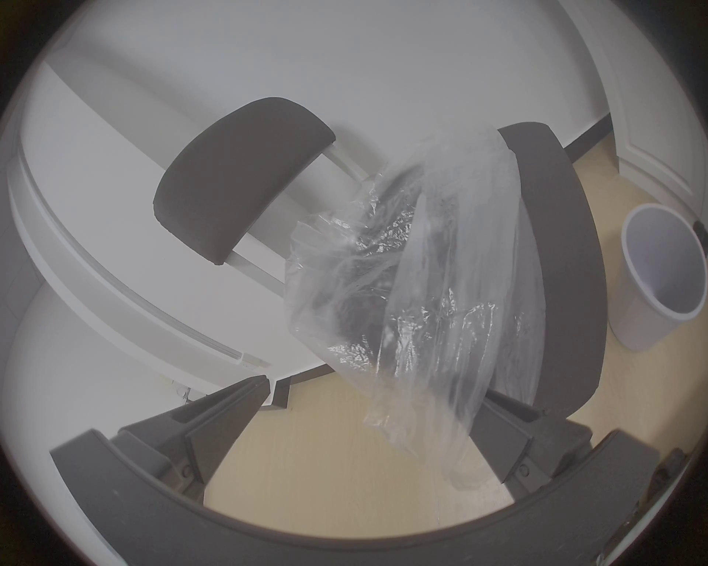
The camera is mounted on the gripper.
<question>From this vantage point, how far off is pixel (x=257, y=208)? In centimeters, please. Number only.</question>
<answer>29.7</answer>
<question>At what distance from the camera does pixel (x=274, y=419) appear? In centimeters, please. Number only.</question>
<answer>93.8</answer>
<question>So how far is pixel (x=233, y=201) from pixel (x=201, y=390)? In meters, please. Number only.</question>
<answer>1.210</answer>
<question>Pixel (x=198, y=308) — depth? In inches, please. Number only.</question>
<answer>21.5</answer>
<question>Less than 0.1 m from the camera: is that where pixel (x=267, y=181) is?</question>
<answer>no</answer>
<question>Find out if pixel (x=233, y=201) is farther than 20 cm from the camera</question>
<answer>yes</answer>
